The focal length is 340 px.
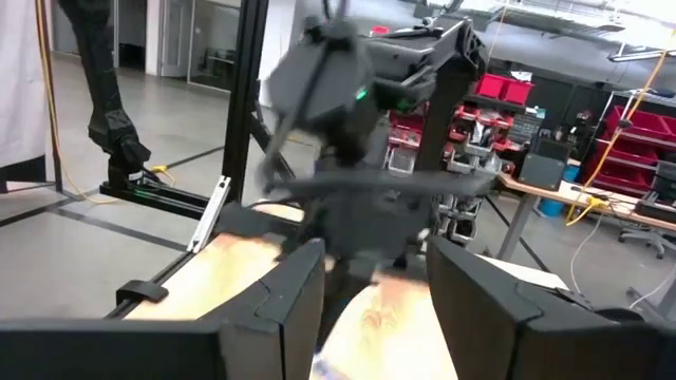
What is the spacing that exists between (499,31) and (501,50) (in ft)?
0.78

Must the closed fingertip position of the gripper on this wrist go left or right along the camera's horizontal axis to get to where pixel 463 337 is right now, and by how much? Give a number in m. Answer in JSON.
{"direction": "right", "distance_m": 0.018}

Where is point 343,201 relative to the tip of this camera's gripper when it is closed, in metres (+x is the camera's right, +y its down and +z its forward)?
(-0.007, -0.011, 0.150)

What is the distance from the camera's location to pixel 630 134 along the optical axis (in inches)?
147.51

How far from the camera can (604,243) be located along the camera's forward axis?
354.6 cm

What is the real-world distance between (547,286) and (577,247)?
10.555 ft

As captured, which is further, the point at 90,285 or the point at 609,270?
the point at 609,270

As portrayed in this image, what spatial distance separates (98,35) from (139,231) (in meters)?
1.75

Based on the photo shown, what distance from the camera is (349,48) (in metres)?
0.23

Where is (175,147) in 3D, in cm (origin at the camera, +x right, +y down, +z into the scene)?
(-163.6, -44.4, 340.0)

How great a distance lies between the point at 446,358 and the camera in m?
0.47

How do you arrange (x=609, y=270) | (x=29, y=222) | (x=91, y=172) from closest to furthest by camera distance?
(x=29, y=222) < (x=91, y=172) < (x=609, y=270)

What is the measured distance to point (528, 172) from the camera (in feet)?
6.78

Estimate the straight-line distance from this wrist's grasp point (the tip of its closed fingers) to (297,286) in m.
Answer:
0.04

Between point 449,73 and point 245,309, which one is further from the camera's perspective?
point 449,73

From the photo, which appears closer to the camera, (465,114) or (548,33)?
(465,114)

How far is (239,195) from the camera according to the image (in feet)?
2.18

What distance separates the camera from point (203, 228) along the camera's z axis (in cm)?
60.3

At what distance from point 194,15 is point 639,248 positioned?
21.316 feet

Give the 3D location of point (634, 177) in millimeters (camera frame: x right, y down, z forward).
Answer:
(3330, -156, 3814)

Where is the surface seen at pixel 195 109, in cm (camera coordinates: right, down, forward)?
(-210.0, -120.6, 497.5)

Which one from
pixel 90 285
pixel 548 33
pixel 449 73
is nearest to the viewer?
pixel 449 73

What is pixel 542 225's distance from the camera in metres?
3.70

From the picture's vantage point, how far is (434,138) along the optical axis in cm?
56.1

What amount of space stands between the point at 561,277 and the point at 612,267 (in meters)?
0.79

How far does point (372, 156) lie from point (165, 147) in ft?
11.60

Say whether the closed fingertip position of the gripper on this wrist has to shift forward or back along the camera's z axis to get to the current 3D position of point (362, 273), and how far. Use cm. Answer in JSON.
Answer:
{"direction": "forward", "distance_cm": 15.9}
